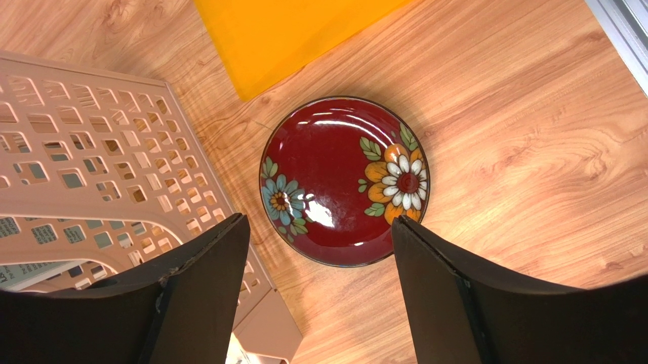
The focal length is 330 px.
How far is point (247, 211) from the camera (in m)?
0.351
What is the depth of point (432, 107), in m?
0.287
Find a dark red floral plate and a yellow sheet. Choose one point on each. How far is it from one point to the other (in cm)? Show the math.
Dark red floral plate: pixel (342, 171), depth ≈ 30.6 cm
Yellow sheet: pixel (271, 34), depth ≈ 31.5 cm
Difference in the image plane ≈ 15.0 cm
Depth difference = 31.5 − 30.6 = 0.9 cm
Straight-line distance = √(difference in the image plane² + depth difference²) = √(15.0² + 0.9²) = 15.0 cm
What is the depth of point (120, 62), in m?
0.367
